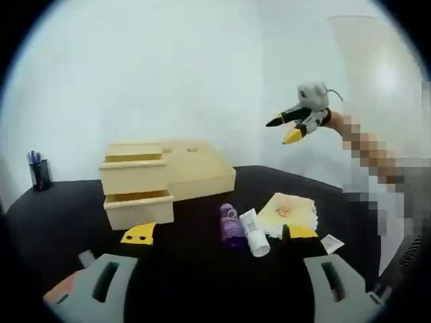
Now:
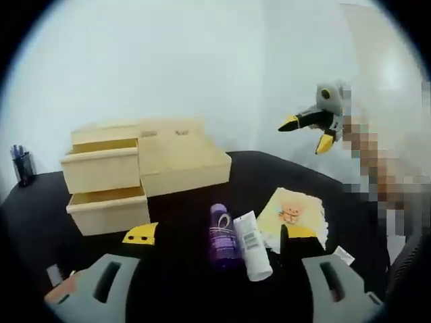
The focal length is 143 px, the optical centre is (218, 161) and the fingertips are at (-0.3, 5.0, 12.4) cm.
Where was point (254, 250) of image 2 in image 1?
[255, 232]
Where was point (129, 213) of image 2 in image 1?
[157, 210]
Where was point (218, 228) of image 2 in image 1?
[227, 217]
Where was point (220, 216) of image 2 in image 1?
[229, 211]
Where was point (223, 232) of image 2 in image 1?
[231, 220]
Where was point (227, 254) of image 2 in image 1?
[234, 233]
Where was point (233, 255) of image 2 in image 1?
[239, 234]
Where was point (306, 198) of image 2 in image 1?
[299, 199]
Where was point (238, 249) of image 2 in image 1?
[243, 231]
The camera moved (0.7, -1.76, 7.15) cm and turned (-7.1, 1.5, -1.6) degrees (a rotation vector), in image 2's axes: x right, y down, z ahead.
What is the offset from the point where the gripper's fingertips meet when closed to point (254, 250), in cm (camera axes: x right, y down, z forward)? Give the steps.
In image 1: (255, 232)
Lens distortion: too large to triangulate
Depth by eye ≈ 14.0 cm
Right of the camera ≈ 4.2 cm
Down from the camera ≈ 10.3 cm
From the fingertips = (right, down, depth) - fingertips = (4.2, 10.3, 14.0) - (-0.3, 5.0, 12.4) = (4.5, 5.3, 1.6) cm
Would the fingertips close on that exact spot? no
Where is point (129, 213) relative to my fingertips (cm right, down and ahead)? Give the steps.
In image 1: (157, 210)
Lens distortion: too large to triangulate
Depth by eye ≈ 15.9 cm
Right of the camera ≈ -12.2 cm
Down from the camera ≈ 7.1 cm
From the fingertips = (right, down, depth) - fingertips = (-12.2, 7.1, 15.9) - (-0.3, 5.0, 12.4) = (-11.9, 2.1, 3.5) cm
Would the fingertips close on that exact spot? no
